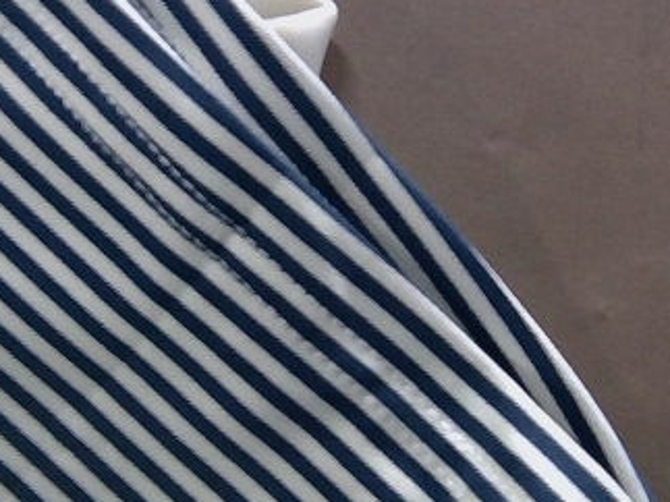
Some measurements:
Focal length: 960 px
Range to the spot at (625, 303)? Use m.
About 0.172 m.

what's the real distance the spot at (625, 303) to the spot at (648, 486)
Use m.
Straight line: 0.032 m.

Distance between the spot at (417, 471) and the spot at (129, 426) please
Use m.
0.050 m

